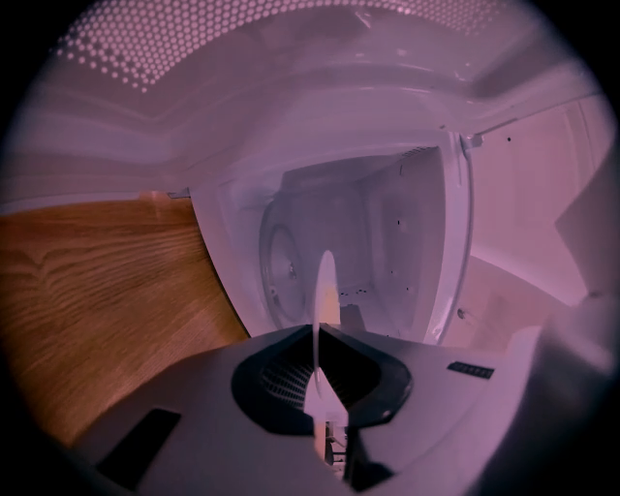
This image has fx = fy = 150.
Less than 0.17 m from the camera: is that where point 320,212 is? No
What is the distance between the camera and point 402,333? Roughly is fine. The depth is 0.23 m.
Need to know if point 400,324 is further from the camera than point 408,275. Yes
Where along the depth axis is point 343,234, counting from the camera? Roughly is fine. About 0.35 m from the camera.
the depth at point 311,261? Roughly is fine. Close to 0.37 m.
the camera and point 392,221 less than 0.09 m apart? No
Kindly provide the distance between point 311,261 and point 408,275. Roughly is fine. Around 0.22 m, point to point.
